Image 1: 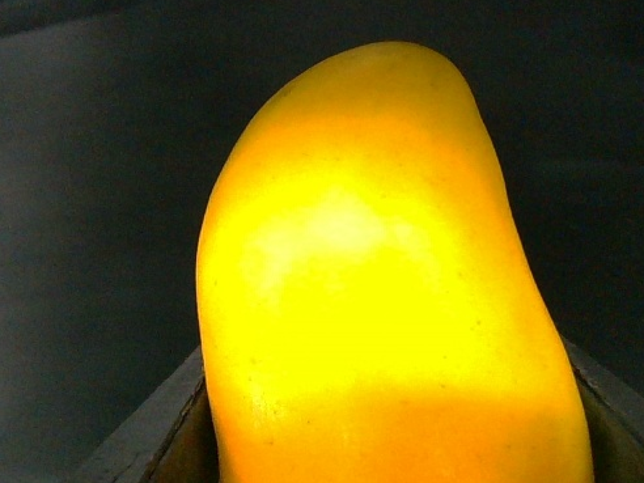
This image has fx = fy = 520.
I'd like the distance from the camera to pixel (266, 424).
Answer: 7.1 centimetres
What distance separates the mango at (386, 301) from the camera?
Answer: 6.9 centimetres
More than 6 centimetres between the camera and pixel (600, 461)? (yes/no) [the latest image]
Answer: yes
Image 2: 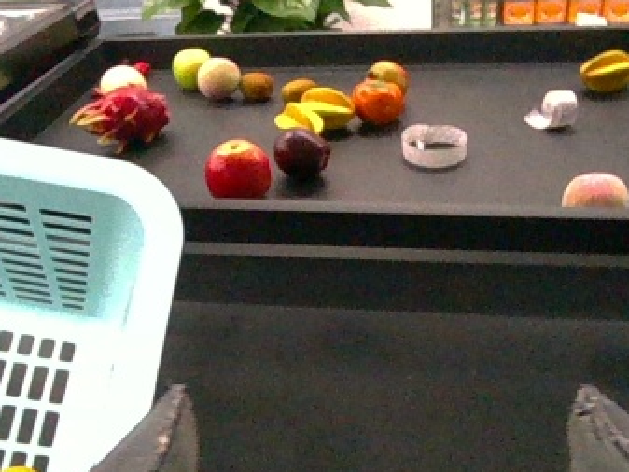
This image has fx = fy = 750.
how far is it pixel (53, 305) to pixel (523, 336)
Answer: 48.0 centimetres
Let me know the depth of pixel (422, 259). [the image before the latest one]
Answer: 6.9 centimetres
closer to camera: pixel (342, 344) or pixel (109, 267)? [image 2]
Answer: pixel (109, 267)
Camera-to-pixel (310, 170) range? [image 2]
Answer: 110.3 centimetres
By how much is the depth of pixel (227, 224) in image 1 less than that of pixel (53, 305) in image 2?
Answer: 40.5 centimetres
